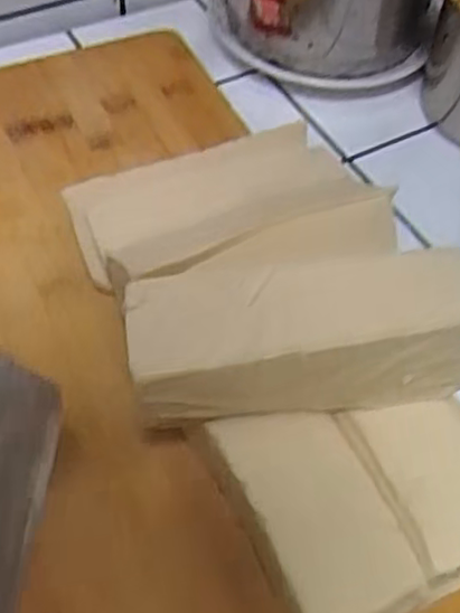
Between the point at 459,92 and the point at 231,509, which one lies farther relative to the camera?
the point at 459,92

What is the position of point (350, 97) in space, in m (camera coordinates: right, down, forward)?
(0.079, -0.137, 0.498)

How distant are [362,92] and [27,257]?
249 millimetres

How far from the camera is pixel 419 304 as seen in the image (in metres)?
0.271

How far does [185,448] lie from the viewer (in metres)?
0.332

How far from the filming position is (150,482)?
32.5cm

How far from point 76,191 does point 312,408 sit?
0.157 metres

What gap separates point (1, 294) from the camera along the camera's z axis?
37.6 cm

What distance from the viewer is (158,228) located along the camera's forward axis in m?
0.344

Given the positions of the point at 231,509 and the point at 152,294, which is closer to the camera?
the point at 152,294

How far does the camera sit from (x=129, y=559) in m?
0.305

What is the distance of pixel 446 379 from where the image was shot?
0.960 feet

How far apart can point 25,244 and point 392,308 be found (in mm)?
203

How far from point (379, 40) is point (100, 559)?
14.13 inches

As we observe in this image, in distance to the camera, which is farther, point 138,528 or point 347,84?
point 347,84

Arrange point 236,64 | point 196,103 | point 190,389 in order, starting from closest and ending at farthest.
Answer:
point 190,389
point 196,103
point 236,64

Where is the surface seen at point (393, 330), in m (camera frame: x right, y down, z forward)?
(0.058, 0.008, 0.270)

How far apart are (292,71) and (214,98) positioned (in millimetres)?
69

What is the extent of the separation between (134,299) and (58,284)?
102mm

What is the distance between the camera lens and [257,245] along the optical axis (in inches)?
12.78

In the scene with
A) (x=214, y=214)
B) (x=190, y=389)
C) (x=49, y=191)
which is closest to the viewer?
(x=190, y=389)

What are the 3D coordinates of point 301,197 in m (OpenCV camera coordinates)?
(0.033, -0.050, 0.352)

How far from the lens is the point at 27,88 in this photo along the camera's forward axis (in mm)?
461
